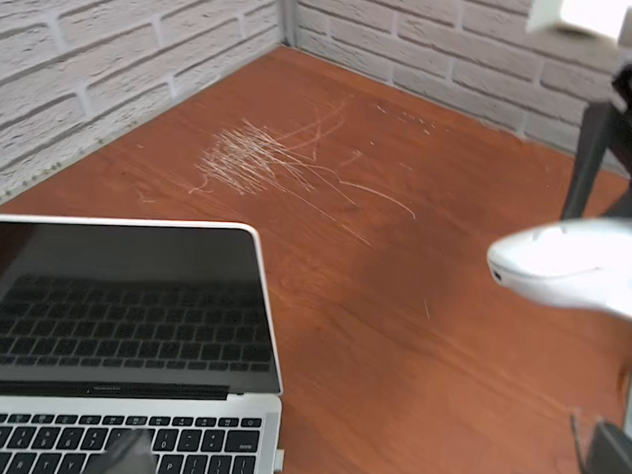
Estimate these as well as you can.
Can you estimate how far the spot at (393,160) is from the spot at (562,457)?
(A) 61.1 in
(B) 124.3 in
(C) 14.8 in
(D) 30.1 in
(C)
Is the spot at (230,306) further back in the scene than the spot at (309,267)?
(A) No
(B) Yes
(A)
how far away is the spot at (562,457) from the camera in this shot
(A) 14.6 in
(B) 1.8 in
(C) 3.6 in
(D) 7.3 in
(A)
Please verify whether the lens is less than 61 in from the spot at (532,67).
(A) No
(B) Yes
(B)
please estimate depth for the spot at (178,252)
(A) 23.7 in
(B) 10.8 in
(B)
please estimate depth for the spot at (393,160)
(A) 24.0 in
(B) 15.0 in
(A)
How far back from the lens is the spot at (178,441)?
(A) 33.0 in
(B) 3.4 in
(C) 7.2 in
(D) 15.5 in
(D)
